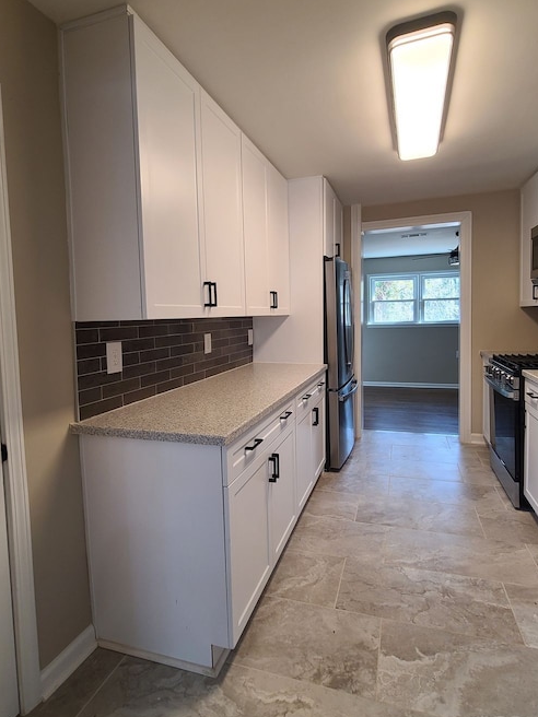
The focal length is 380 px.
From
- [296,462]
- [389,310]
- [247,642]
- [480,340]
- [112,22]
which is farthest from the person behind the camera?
[389,310]

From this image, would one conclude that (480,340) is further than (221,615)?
Yes

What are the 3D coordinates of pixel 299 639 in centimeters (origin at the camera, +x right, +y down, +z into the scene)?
(13, 115, 162)

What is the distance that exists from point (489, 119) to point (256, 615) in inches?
114

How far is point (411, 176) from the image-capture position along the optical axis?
2997mm

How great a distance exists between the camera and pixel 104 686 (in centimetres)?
147

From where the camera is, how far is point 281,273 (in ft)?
9.67

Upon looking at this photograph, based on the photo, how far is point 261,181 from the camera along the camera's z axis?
252 centimetres

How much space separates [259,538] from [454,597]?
0.98 meters

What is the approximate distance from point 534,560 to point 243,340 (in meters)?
2.33

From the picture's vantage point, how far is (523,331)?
3501mm

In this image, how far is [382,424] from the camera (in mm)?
4627

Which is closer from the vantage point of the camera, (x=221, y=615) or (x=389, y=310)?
(x=221, y=615)

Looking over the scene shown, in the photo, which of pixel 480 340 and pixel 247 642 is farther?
pixel 480 340

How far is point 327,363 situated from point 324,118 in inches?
68.3

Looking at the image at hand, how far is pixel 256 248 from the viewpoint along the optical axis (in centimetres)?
246

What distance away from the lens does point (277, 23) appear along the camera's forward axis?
1390 millimetres

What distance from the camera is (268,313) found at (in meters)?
2.70

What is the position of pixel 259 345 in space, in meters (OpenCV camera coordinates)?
(-0.07, -0.12, 3.28)

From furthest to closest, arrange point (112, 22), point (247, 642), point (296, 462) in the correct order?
point (296, 462) → point (247, 642) → point (112, 22)

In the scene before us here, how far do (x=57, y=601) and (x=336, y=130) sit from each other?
266cm

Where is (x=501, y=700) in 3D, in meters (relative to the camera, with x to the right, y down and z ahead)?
(0.80, 1.16, 1.32)

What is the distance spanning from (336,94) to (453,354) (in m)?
5.62
